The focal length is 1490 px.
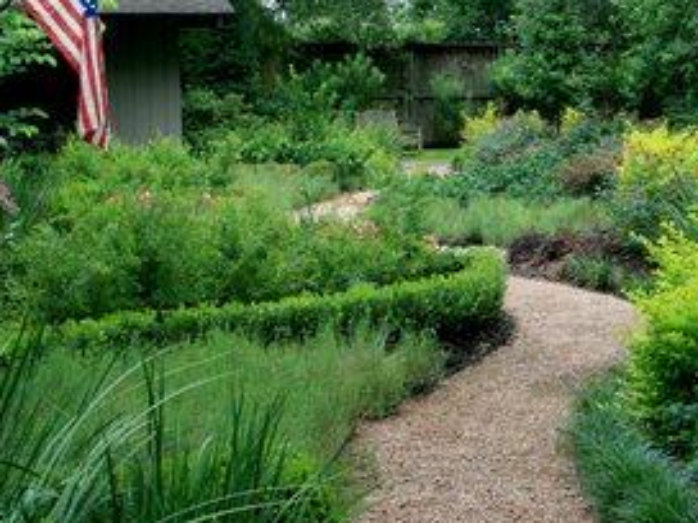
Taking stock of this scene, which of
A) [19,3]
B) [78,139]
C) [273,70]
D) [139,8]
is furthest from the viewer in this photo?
[273,70]

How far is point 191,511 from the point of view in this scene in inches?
154

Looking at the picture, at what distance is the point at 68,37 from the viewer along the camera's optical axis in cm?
1293

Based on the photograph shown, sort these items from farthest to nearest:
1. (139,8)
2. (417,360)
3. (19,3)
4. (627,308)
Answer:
1. (139,8)
2. (19,3)
3. (627,308)
4. (417,360)

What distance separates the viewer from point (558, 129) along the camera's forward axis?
23.7m

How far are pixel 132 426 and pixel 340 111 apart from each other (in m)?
26.1

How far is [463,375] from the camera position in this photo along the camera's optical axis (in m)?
9.17

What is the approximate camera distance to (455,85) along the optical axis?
32960 mm

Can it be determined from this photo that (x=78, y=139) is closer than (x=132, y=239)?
No

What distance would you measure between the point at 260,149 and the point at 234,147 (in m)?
0.81

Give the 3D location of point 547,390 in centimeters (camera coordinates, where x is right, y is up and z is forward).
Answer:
(116, -76, 861)

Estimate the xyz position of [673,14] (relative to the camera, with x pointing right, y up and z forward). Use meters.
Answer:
(4.75, 3.63, 21.52)

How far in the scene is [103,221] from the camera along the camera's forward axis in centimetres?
1078

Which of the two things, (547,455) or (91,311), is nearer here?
(547,455)

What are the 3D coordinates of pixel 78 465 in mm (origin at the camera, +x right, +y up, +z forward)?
(-708, -537, 3973)

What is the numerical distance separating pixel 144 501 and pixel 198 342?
4.44 meters

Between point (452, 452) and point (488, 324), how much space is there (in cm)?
294

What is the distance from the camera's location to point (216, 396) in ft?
22.0

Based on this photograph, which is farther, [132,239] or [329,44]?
[329,44]

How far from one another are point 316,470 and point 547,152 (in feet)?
50.3

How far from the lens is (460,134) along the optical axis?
3356 cm

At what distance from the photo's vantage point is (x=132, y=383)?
21.5ft

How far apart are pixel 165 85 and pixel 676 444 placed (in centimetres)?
1869
